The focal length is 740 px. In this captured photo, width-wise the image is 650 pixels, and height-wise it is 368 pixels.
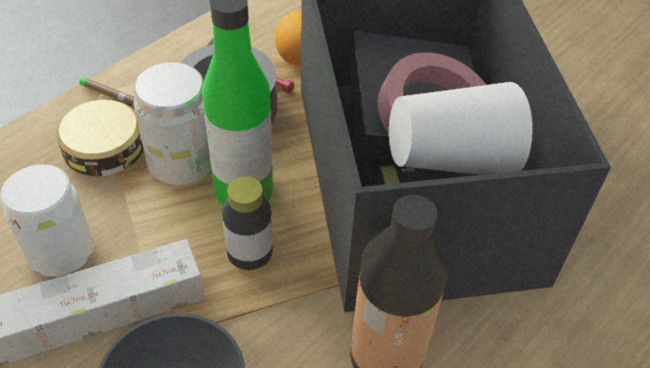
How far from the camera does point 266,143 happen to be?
694 mm

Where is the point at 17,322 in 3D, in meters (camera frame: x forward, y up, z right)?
(0.613, -0.114, -0.252)

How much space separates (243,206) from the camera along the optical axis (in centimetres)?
64.0

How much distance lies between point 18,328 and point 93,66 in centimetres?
132.3

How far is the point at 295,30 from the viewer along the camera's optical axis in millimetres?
846

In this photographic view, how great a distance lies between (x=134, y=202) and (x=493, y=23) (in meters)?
0.41

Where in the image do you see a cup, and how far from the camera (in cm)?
[463,130], 57.6 cm

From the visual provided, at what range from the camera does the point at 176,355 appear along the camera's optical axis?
0.64 meters

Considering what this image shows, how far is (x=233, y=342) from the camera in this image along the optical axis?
612 mm

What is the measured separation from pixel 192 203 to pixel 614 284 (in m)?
0.42

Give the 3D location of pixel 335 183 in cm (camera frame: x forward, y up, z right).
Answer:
(64.9, 0.0, 0.9)

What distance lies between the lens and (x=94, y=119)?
30.54 inches

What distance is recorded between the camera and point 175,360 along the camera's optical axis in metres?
0.64

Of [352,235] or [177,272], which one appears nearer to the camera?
[352,235]

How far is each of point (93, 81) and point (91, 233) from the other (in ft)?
0.72

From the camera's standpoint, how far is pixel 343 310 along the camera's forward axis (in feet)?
2.23

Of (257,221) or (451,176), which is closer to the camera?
(257,221)

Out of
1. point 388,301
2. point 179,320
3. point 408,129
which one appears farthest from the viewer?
point 179,320

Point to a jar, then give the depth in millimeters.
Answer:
(47, 219), 632 millimeters

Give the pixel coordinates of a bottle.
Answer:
(236,100)
